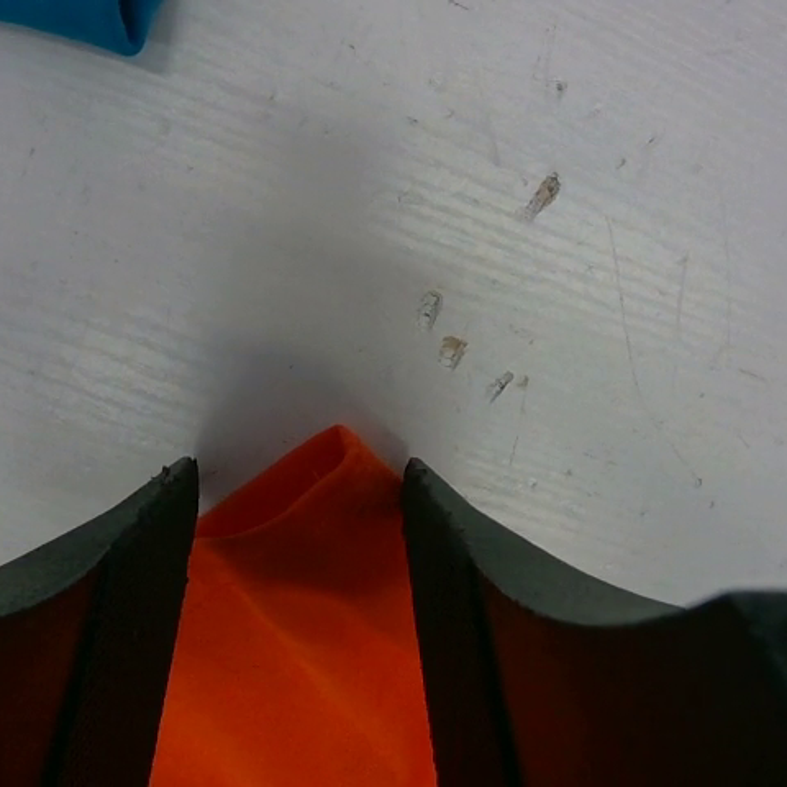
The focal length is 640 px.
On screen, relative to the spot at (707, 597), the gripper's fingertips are higher.
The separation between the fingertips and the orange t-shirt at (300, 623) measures 32 millimeters.
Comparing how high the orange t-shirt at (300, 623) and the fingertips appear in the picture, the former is lower.
